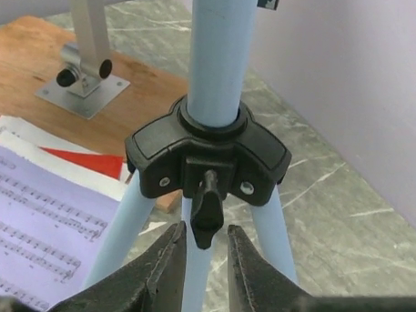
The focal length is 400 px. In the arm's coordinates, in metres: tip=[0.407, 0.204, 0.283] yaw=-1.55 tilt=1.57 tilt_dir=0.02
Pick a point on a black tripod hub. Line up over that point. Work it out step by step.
Black tripod hub: pixel (208, 150)
Going straight down, the gripper lands at: (204, 234)
Offset right in the picture: about -0.002 m
Offset up in the picture: about 0.024 m
Picture right, in the arm's axes = (cos(yaw), sin(yaw)) = (cos(-1.55), sin(-1.55)) = (0.021, -1.000)
Picture up, in the arm's axes = (-sin(yaw), cos(yaw)) = (1.000, 0.021)
Move = offset right * picture right + offset up * picture up = -0.002 * (0.021, -1.000) + 0.024 * (1.000, 0.021) = (0.024, 0.003) m
Goal = tip + move = (0.407, 0.204) + (0.024, 0.003) = (0.431, 0.207) m
Distance to move = sqrt(0.024^2 + 0.003^2) = 0.024 m
Lined up already (within 0.02 m)? 0.024 >= 0.02, so no
